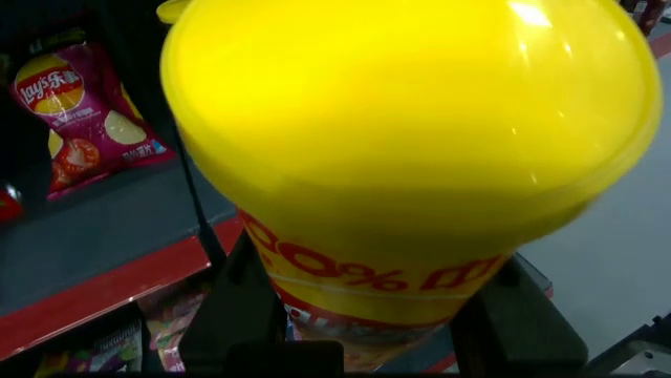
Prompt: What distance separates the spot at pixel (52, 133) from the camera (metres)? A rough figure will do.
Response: 0.45

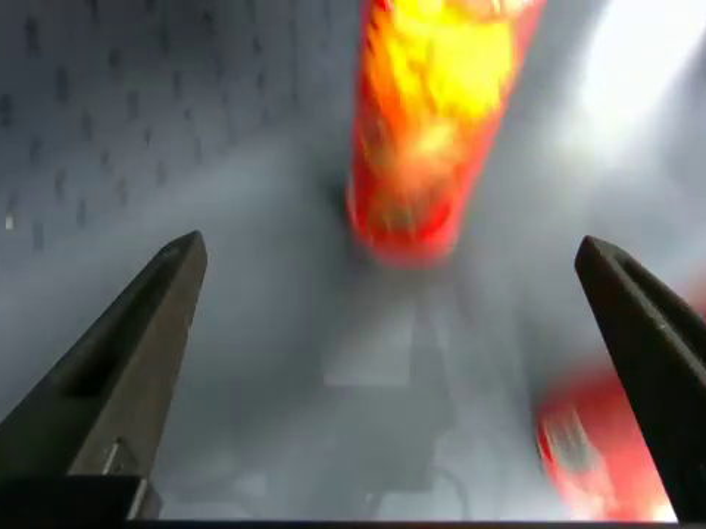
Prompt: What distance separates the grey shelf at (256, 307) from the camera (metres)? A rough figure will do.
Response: 0.26

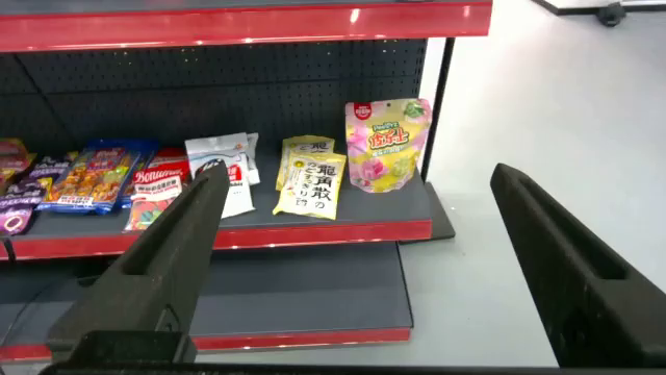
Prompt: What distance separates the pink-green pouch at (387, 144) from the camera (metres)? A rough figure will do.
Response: 0.71

